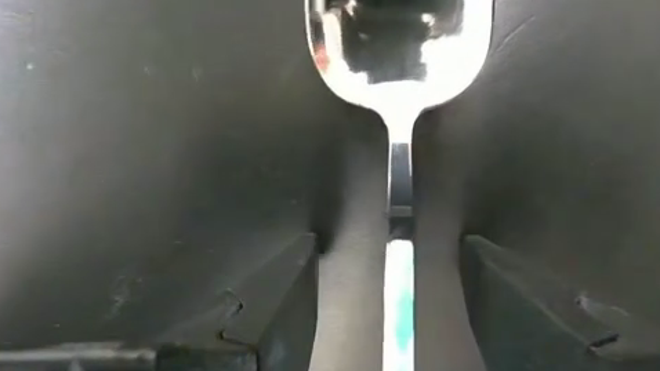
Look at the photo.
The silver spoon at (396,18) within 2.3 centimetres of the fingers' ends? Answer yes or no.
No.

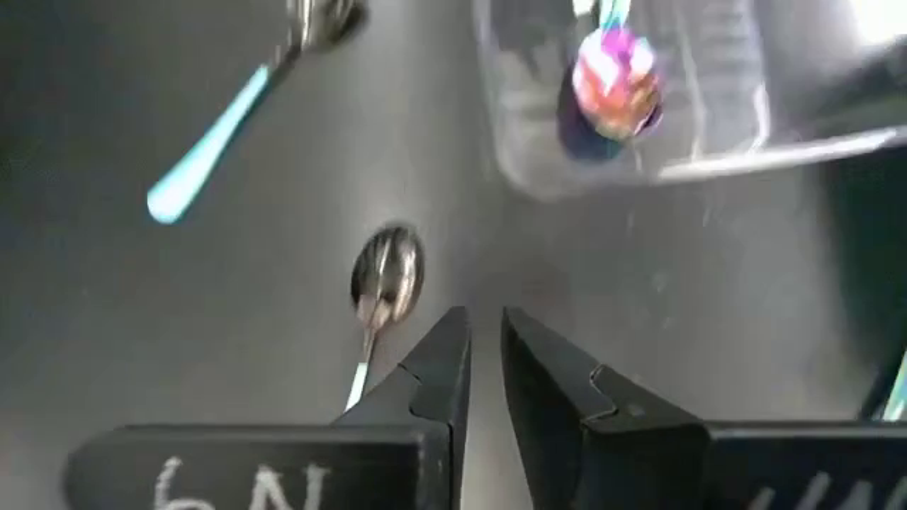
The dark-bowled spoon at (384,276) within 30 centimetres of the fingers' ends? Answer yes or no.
Yes.

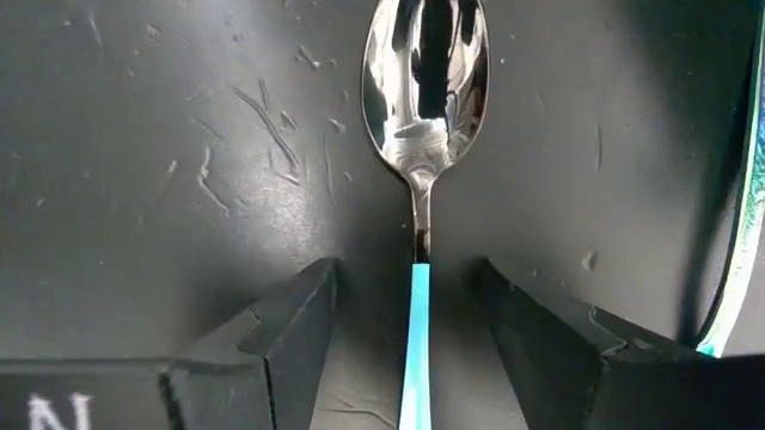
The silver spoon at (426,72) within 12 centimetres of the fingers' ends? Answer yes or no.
Yes.

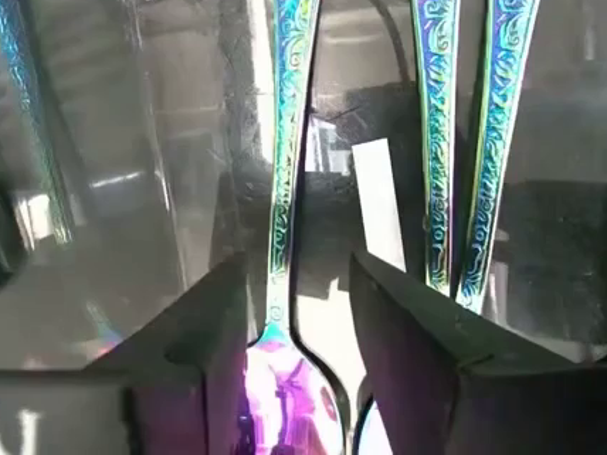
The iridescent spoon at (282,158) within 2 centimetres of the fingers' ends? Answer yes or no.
No.

